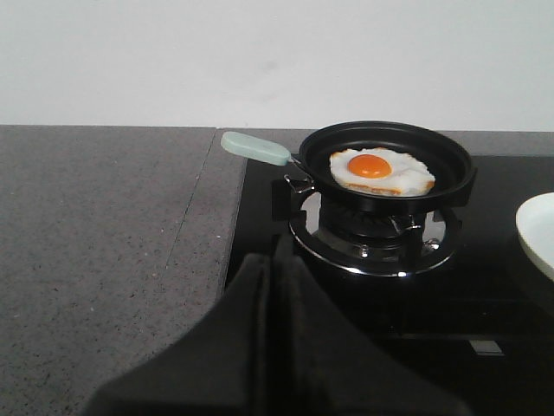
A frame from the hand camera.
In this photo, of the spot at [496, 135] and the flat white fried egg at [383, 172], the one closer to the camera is the flat white fried egg at [383, 172].
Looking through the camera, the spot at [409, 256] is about 16 in away.
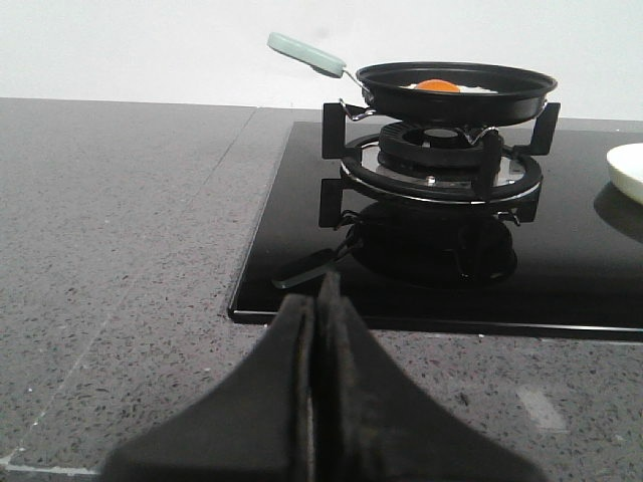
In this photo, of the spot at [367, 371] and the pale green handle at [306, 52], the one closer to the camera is the spot at [367, 371].
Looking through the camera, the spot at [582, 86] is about 28 in away.
